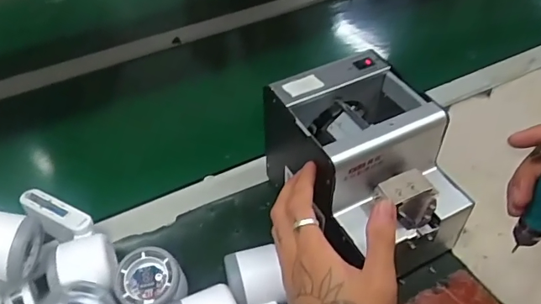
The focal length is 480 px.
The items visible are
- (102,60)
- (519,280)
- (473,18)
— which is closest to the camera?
(519,280)

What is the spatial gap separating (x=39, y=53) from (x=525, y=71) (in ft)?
2.90

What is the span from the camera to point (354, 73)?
46.5 cm

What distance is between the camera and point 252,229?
514mm

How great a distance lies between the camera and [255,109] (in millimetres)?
1006

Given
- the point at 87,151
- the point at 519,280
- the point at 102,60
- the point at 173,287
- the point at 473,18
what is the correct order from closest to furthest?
the point at 173,287
the point at 519,280
the point at 102,60
the point at 87,151
the point at 473,18

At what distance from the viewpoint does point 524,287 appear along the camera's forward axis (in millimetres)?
460

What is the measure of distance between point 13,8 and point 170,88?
0.34 m

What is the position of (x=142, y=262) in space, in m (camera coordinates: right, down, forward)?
(-0.115, 0.099, 0.429)

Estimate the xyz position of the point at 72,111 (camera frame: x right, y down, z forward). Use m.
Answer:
(-0.337, -0.069, 0.814)

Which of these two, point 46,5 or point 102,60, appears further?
point 46,5

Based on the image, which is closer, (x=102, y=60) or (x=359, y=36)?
(x=102, y=60)

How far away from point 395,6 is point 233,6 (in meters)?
0.33

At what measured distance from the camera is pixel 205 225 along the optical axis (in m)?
0.51

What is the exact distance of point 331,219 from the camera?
16.80 inches

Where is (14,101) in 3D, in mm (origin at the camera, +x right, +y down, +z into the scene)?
(-401, -80, 750)

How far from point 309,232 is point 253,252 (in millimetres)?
96

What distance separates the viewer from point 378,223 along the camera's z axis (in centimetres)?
37.0

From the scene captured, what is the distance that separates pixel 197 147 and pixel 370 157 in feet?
2.18

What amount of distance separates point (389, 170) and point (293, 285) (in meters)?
0.14

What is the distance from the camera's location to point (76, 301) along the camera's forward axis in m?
0.38

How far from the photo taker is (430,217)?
0.43 meters

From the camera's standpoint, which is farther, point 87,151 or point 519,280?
point 87,151
